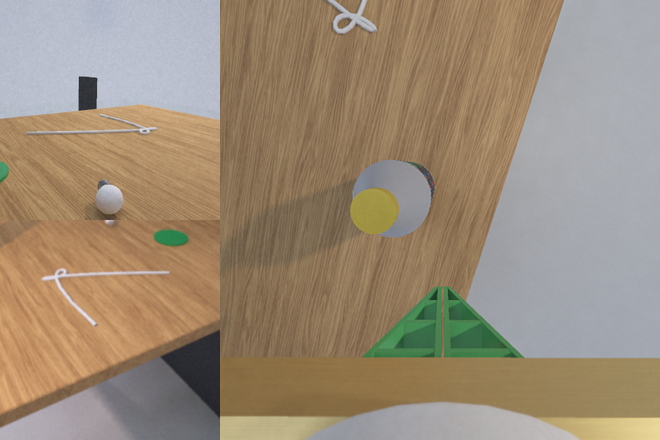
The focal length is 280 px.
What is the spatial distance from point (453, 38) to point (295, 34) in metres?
0.204

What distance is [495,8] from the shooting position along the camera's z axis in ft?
1.159

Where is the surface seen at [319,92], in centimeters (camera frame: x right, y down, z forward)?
(-16.1, -16.9, 37.4)

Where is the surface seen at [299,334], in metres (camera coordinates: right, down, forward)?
(-0.223, 0.180, 0.443)

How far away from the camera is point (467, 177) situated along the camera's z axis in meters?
0.394

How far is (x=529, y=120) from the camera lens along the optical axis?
1086mm

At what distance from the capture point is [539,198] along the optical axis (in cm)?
114.3

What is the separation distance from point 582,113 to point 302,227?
108.9 centimetres

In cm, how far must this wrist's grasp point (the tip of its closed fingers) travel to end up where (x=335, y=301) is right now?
32.0

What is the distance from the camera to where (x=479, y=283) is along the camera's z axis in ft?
3.988

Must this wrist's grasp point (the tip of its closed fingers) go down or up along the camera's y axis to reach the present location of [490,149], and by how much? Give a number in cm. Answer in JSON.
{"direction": "up", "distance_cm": 14.1}

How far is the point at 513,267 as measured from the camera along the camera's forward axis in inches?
47.27

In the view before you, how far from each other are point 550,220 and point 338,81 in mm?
1003

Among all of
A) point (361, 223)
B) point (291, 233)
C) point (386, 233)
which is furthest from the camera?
point (291, 233)

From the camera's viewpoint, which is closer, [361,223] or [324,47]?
[361,223]

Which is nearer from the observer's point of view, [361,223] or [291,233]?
[361,223]

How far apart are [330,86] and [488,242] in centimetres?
92.2

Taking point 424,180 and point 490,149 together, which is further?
point 490,149

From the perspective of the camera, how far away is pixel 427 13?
1.164ft

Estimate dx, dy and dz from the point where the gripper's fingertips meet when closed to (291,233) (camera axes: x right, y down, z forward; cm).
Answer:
(-22.0, -2.4, 24.4)

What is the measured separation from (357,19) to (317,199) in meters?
0.237

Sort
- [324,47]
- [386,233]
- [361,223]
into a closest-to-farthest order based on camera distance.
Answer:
1. [361,223]
2. [386,233]
3. [324,47]

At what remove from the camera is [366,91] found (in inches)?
14.69

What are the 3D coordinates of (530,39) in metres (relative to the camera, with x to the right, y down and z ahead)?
(0.116, -0.232, 0.359)

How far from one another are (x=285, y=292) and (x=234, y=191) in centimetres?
16.5

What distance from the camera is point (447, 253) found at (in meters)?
0.415
